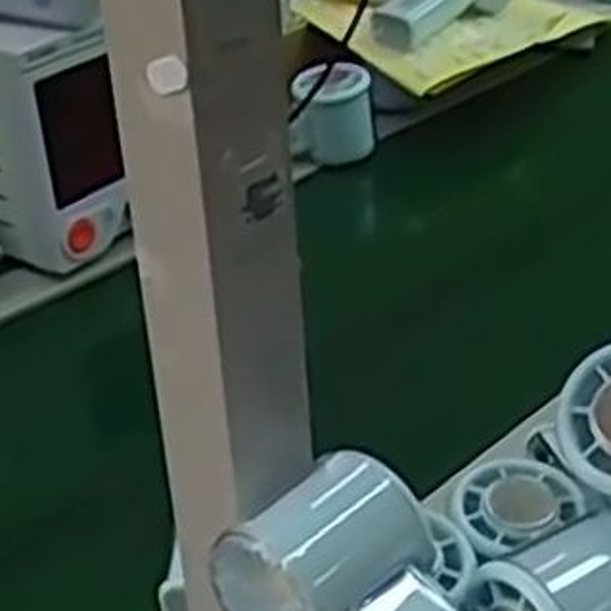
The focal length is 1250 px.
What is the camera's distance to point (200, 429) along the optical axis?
0.44 m

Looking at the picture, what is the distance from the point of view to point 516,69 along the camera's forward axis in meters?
1.05

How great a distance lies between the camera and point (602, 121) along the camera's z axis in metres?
1.10

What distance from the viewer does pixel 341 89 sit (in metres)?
0.90

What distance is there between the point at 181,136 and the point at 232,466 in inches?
4.79

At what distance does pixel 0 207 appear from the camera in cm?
79.3

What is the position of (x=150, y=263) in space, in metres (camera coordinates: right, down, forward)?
(-0.051, -0.014, 0.417)

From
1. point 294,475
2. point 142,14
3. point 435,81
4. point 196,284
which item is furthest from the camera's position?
point 435,81

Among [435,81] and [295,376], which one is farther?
[435,81]

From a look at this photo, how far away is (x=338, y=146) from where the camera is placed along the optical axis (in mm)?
914

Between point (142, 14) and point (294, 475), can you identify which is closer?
point (142, 14)

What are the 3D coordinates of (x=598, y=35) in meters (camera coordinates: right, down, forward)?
(0.258, -0.238, 1.085)

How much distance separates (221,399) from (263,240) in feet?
0.19

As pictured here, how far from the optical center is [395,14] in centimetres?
92.7

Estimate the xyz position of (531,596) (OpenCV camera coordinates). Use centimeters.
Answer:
(7.4, 9.6, 40.9)

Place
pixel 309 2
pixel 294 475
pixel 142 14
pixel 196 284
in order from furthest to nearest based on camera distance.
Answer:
pixel 309 2 > pixel 294 475 > pixel 196 284 > pixel 142 14

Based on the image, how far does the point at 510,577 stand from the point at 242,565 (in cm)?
9.1

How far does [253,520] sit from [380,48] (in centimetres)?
55.6

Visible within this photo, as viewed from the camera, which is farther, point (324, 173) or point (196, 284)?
point (324, 173)

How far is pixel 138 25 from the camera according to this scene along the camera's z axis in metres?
0.37

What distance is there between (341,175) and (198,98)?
1.856 feet

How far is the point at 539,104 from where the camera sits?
1103 millimetres
